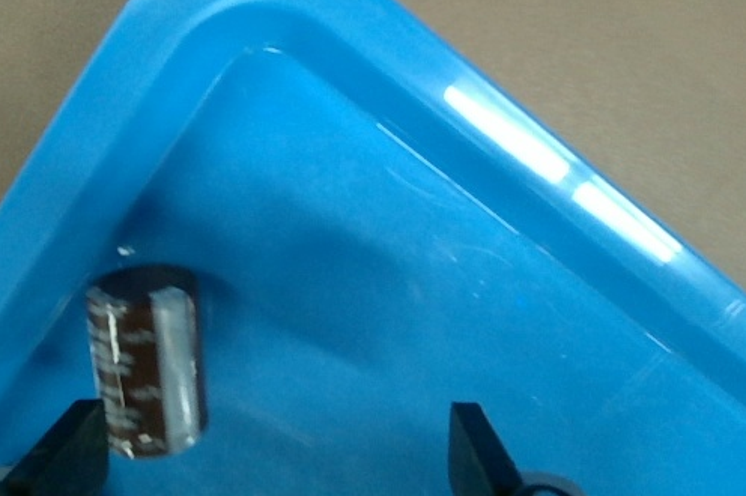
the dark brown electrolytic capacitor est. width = 0.026 metres
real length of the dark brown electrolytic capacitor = 0.050 metres
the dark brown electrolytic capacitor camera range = 0.146 metres
